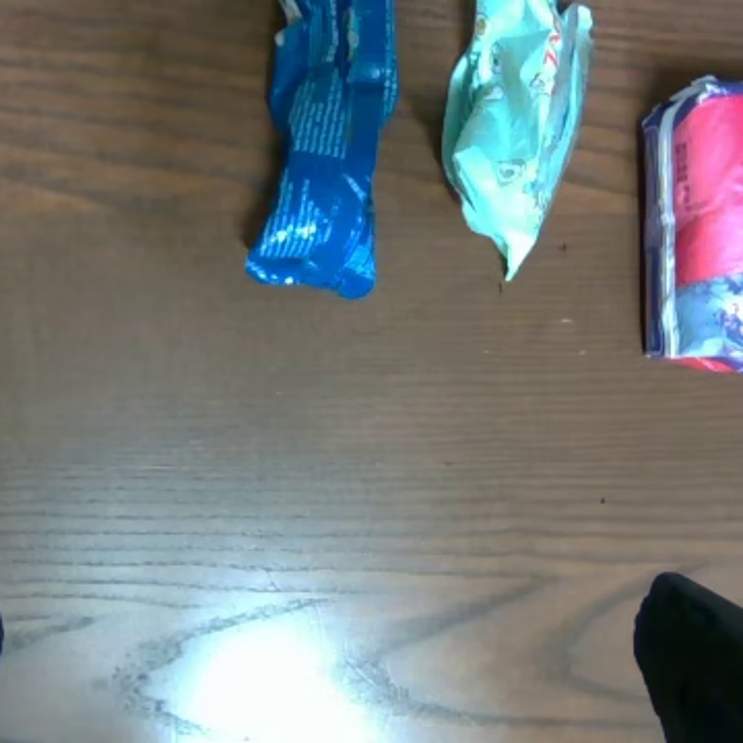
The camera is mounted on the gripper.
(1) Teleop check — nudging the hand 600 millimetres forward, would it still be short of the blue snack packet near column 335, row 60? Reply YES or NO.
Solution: NO
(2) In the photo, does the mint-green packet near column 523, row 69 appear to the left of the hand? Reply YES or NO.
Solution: NO
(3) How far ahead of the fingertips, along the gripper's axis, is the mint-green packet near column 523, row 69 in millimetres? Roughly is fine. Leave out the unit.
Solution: 235
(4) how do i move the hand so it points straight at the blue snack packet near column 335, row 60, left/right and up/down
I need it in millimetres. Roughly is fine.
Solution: right: 8 / up: 66
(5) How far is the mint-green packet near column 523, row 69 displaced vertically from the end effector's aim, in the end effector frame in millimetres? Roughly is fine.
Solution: up: 64
